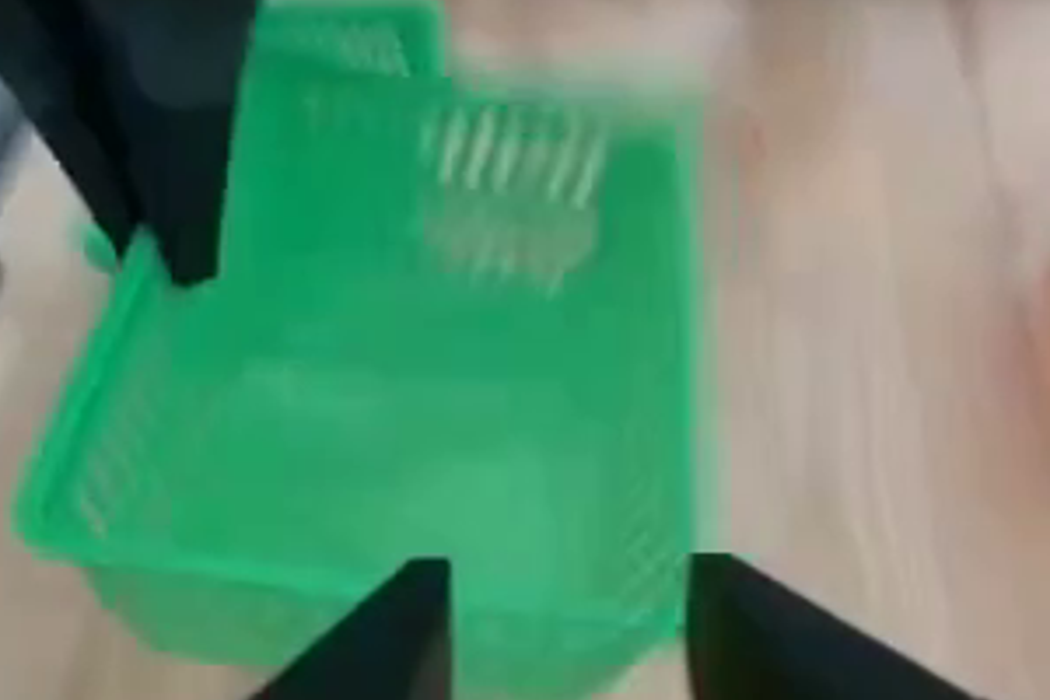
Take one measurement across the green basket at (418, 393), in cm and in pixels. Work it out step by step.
Actual size ≈ 11.7 cm
Edge pixels: (87, 343), (698, 419)
Size in the image = √((698 − 87)² + (419 − 343)²) = 616 px
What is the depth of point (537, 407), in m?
0.27
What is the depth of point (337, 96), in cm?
27.9
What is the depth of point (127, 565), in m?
0.19
